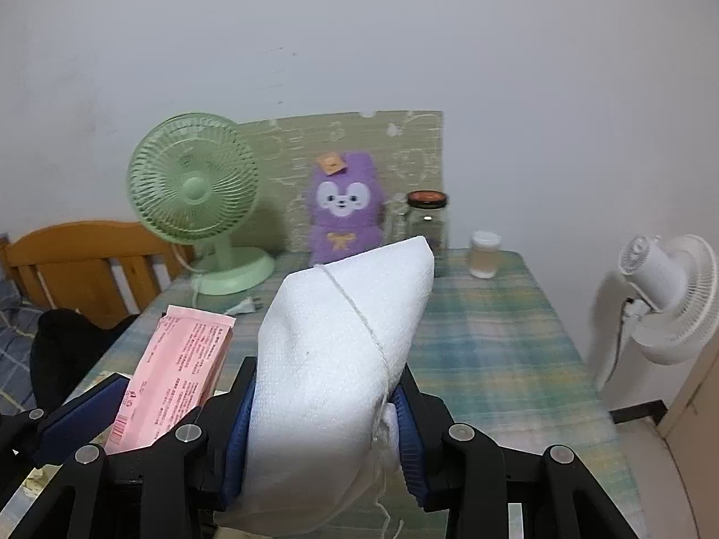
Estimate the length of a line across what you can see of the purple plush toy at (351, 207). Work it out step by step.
Physical span ~ 12.6 cm
Edge pixels: (309, 209), (380, 207)
Apparent span = sqrt((380 - 309)**2 + (209 - 207)**2) = 71 px
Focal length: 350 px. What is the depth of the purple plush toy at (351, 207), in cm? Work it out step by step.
Distance from the camera = focal length * physical span / apparent span = 350 * 12.6 / 71 = 62.1 cm
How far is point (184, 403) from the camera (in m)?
0.12
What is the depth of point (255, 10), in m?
0.50
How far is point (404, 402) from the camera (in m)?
0.09
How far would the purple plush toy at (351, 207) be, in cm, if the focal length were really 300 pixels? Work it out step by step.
Distance from the camera = focal length * physical span / apparent span = 300 * 12.6 / 71 = 53.2 cm
